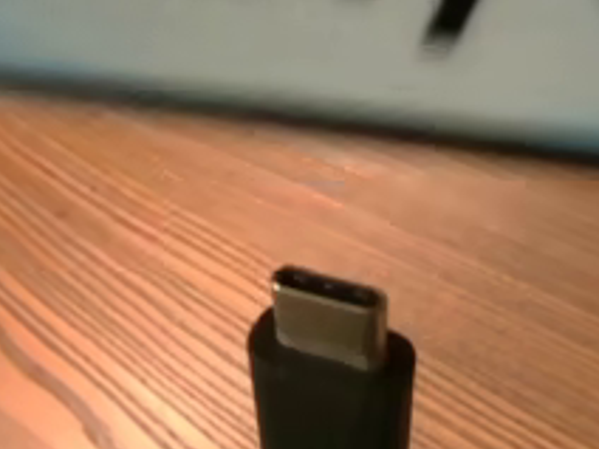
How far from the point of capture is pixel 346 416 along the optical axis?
8.1cm

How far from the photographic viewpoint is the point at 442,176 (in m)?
0.38

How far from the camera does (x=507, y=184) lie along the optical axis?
1.186ft

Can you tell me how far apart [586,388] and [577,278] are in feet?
0.14

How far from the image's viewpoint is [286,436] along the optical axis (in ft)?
0.28

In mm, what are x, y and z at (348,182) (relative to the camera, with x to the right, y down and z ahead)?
(22, -18, 401)

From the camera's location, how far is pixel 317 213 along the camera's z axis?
1.341ft

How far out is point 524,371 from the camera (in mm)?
354

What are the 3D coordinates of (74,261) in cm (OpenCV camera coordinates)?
(-11.8, 2.0, 48.8)

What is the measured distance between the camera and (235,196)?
433 millimetres

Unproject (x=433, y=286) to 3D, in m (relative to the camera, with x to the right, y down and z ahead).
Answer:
(0.056, 0.026, 0.377)

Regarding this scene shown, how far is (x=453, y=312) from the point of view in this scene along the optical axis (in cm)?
37.2

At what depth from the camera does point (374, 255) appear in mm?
393
